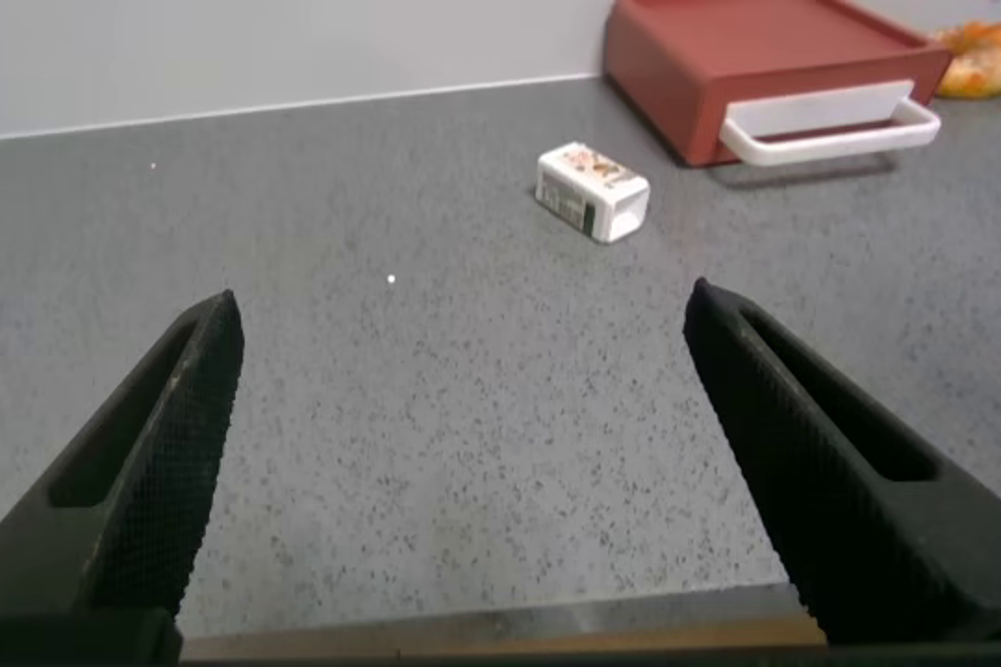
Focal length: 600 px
Measured along its longest side, the white handle located at <868, 102> is about 15.8 cm.
From the viewpoint of this photo, the white handle located at <868, 102> is 47.4 cm away.
